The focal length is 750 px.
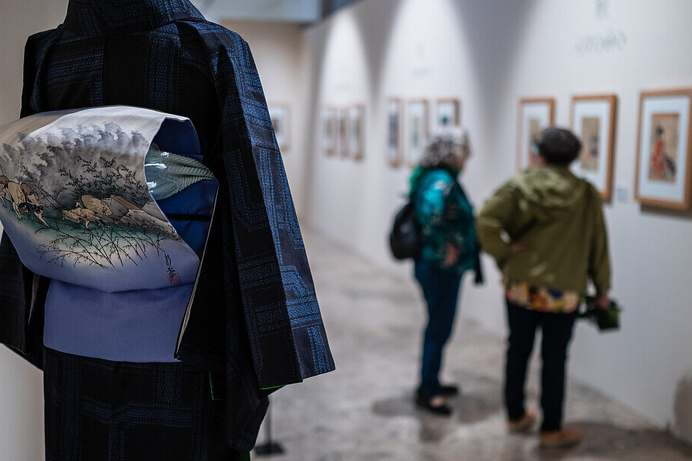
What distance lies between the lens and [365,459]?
145 inches

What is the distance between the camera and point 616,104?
180 inches

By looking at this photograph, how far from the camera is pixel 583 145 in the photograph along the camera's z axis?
193 inches

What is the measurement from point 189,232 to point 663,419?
343 centimetres

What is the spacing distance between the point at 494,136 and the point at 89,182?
5125 mm

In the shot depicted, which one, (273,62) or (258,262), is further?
(273,62)

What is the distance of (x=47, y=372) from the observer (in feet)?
5.82

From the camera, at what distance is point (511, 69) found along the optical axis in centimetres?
591

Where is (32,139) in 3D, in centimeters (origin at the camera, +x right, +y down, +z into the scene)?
(-62, -18, 148)

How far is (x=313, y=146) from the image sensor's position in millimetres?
12929

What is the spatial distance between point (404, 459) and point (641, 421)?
1467 millimetres

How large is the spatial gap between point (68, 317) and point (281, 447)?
2358 mm

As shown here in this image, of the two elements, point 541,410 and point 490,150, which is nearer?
point 541,410

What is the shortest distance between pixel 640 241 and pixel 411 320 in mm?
2600

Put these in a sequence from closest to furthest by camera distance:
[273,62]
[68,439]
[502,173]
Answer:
1. [68,439]
2. [502,173]
3. [273,62]

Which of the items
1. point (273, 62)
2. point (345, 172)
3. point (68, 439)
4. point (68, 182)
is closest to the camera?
point (68, 182)

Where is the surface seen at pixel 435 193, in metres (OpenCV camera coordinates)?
(0.48, -0.20, 4.06)

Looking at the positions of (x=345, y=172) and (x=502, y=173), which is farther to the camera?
(x=345, y=172)

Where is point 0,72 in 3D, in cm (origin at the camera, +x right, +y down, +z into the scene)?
(-105, -48, 228)

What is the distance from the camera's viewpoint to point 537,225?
12.3 ft

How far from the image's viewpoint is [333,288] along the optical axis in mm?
7803

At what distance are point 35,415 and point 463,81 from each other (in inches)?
197

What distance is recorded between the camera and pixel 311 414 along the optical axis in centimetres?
431
